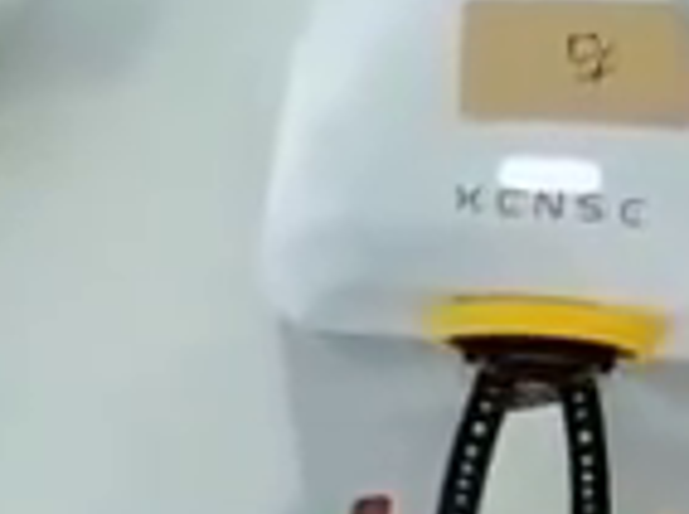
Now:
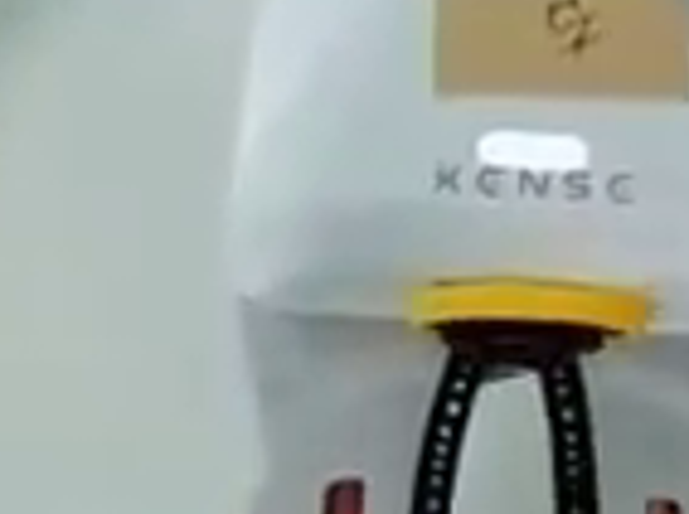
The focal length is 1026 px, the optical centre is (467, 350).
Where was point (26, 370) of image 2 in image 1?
[146, 395]
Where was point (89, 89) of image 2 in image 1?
[192, 123]
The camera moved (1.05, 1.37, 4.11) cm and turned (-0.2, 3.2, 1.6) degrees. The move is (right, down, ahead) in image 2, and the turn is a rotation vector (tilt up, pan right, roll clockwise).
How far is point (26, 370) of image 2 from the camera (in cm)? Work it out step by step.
Match in image 1: (146, 395)
Lens distortion: too large to triangulate
Depth ≈ 35.8 cm
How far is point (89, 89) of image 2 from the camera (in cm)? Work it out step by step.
Match in image 1: (192, 123)
Lens distortion: too large to triangulate
Depth ≈ 52.0 cm
